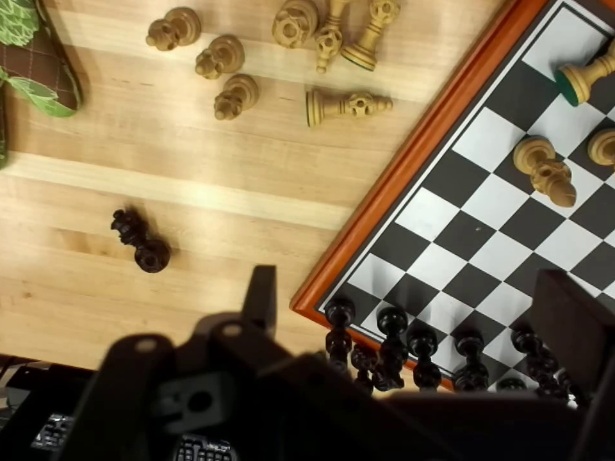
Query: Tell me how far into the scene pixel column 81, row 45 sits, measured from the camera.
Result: About 38.7 cm.
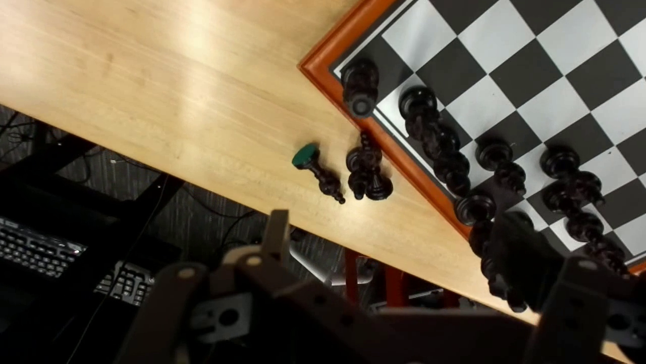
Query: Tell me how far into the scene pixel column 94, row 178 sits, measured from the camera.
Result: About 162.9 cm.
